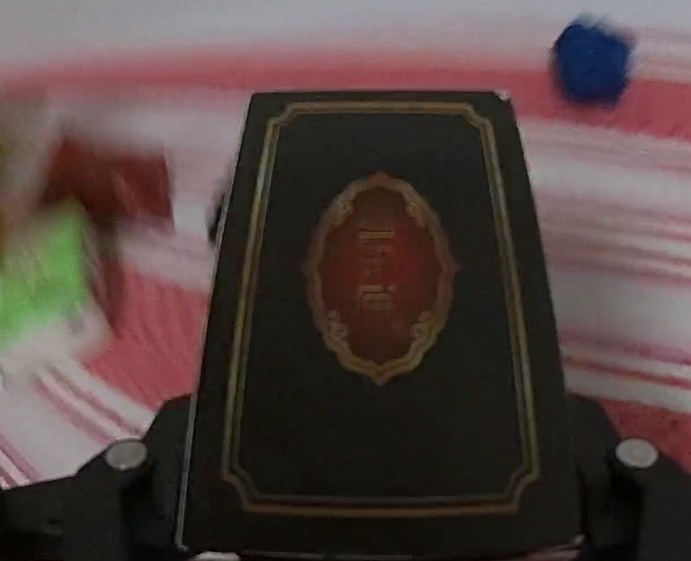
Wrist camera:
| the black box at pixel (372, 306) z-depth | 96 mm |
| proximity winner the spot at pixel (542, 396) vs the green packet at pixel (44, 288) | the spot at pixel (542, 396) |
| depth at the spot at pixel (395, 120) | 114 mm |
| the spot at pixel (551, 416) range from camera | 83 mm |
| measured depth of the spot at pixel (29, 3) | 486 mm |
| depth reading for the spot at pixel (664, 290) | 159 mm |
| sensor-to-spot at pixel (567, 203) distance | 196 mm |
